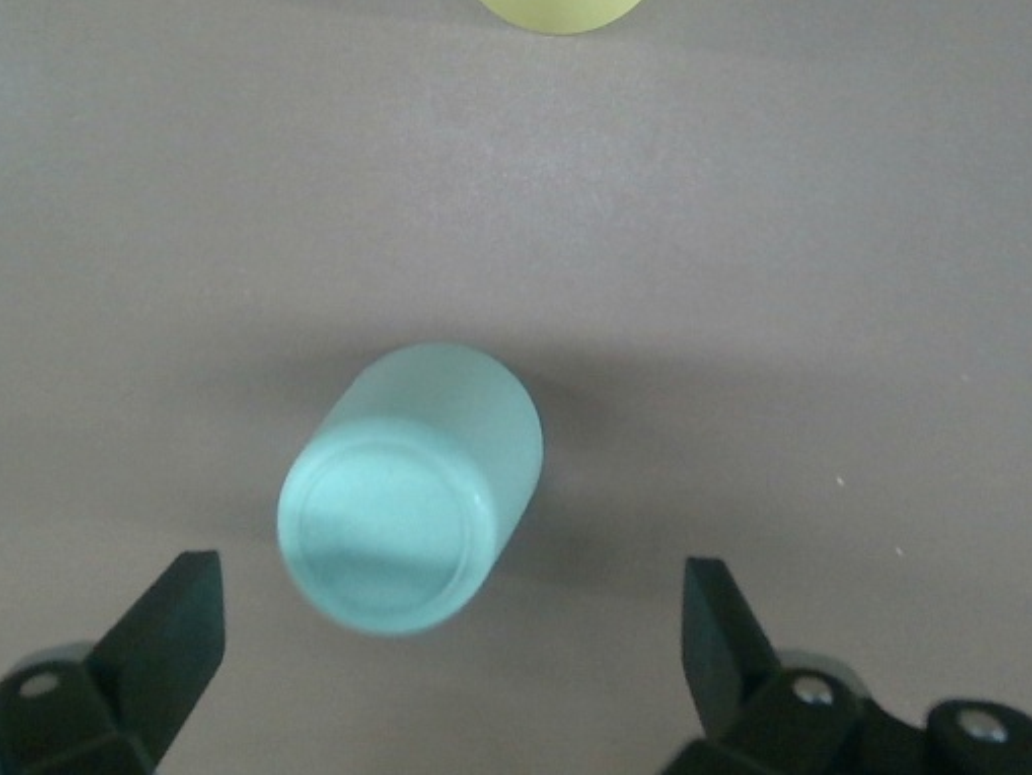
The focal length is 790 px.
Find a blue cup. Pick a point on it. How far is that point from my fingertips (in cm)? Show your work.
Where the fingertips would meet: at (460, 577), depth ≈ 16.4 cm
Blue cup: at (406, 496), depth ≈ 19.3 cm
Forward = object depth - fingertip depth = 19.3 - 16.4 = 2.9 cm
Right of the fingertips ≈ -1.5 cm
Down from the fingertips ≈ -0.9 cm
Distance = √(forward² + right² + down²) = √(2.9² + (-1.5)² + (-0.9)²) = 3.4 cm
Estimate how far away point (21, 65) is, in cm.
28.2
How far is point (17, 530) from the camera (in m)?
0.291
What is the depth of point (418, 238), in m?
0.276
